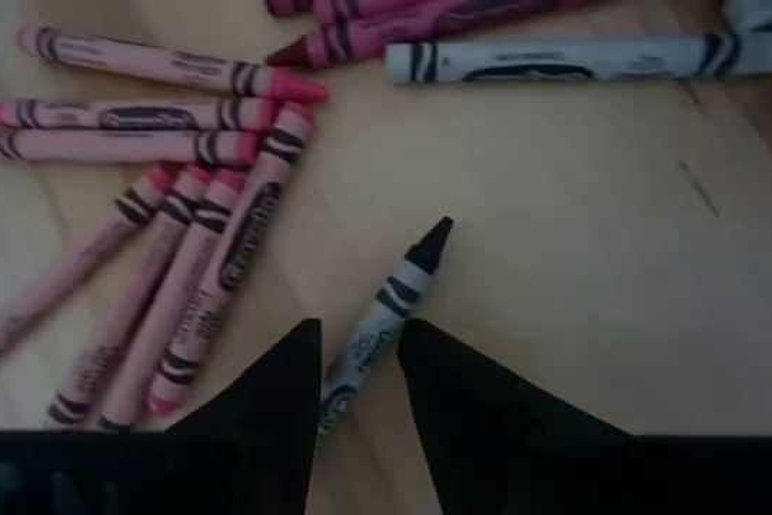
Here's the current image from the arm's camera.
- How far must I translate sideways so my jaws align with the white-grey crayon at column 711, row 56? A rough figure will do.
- Best guess: 7 centimeters to the right.
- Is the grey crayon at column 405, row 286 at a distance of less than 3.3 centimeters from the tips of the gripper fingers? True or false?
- True
